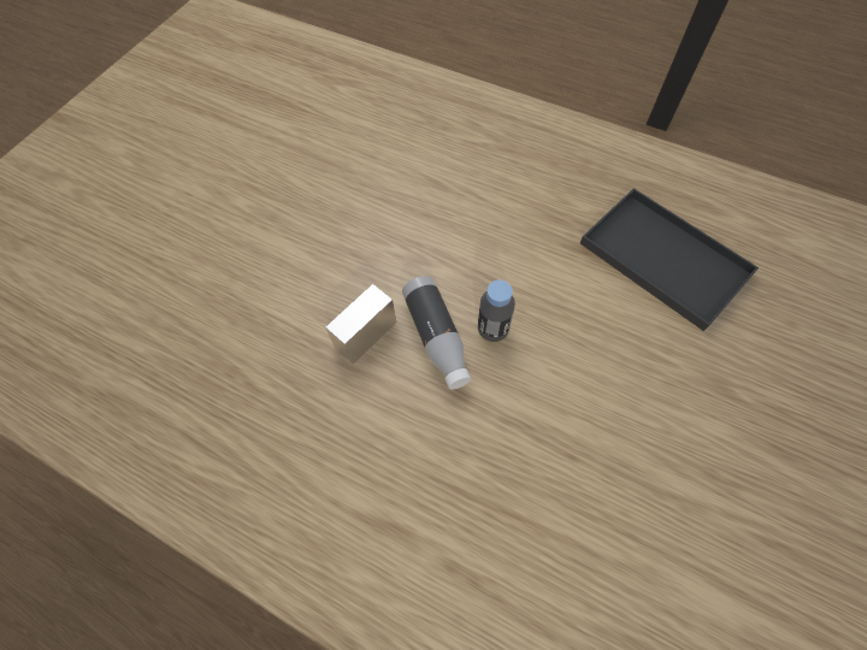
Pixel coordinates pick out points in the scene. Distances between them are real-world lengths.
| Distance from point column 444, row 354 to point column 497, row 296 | 9.8 centimeters |
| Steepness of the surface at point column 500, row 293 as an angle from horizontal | 0 degrees |
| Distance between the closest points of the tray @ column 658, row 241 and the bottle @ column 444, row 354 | 22.9 centimeters |
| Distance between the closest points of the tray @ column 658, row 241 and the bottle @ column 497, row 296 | 17.1 centimeters |
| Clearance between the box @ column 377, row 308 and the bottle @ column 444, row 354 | 2.0 centimeters |
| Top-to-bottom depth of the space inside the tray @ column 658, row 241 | 1.5 centimeters |
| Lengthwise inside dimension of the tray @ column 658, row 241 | 20.3 centimeters |
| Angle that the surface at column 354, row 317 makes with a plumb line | 90 degrees |
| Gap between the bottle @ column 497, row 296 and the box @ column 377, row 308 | 11.1 centimeters |
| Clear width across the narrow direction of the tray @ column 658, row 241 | 12.0 centimeters |
